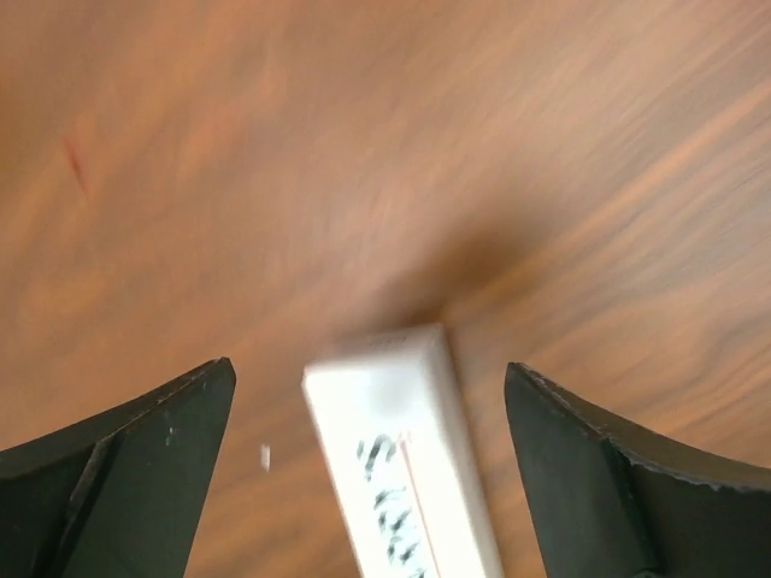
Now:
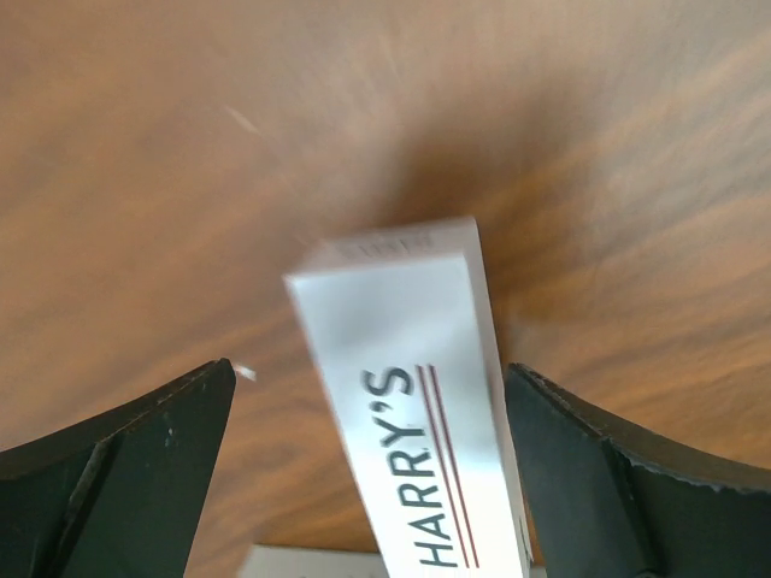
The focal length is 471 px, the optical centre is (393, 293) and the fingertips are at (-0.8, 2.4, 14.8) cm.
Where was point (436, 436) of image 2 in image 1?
[417, 495]
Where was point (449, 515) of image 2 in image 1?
[431, 569]
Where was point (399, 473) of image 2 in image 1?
[387, 533]
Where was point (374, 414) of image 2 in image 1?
[367, 480]
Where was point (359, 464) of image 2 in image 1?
[352, 523]
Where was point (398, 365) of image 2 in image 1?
[386, 432]
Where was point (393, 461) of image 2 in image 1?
[382, 521]
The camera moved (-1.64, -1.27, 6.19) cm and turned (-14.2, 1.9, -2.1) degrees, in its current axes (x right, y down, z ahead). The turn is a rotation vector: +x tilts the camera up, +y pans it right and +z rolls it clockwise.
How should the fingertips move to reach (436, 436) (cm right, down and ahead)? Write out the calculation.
Match in image 1: (417, 495)
Lens distortion: small
With the camera's turn undone = (417, 495) rotated by (14.2, -1.9, 2.1) degrees = (395, 368)
Disparity in y = 368 - 436 = -68 px
Pixels from centre = 368 - 293 = 75 px
Depth = (focal length * move down - pixels from centre * move ahead) / disparity = (471 * (-1.27) - 75 * 6.19) / (-68) = (-598.17 - 464.25) / (-68) = -1062.42 / (-68) = 15.6 cm
Right of the camera = (x - centre x) * depth / focal length = (436 - 393) * 15.6 / 471 = 1.4 cm
Down from the camera = (y - centre y) * depth / focal length = (436 - 293) * 15.6 / 471 = 4.7 cm
Offset = (right, down, depth) - fingertips = (1.4, 4.7, 15.6) - (-0.8, 2.4, 14.8) = (2.2, 2.3, 0.8) cm
If I closed now, would that point be between the fingertips? no
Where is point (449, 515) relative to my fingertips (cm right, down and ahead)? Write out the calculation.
Match in image 1: (431, 569)
Lens distortion: small
With the camera's turn undone = (431, 569) rotated by (14.2, -1.9, 2.1) degrees = (405, 430)
Disparity in y = 430 - 515 = -85 px
Pixels from centre = 430 - 293 = 137 px
Depth = (focal length * move down - pixels from centre * move ahead) / disparity = (471 * (-1.27) - 137 * 6.19) / (-85) = (-598.17 - 848.03) / (-85) = -1446.2 / (-85) = 17.0 cm
Right of the camera: about 2.1 cm
Down from the camera: about 8.2 cm
Offset = (right, down, depth) - fingertips = (2.1, 8.2, 17.0) - (-0.8, 2.4, 14.8) = (2.9, 5.8, 2.2) cm
If I closed now, would that point be between the fingertips? no
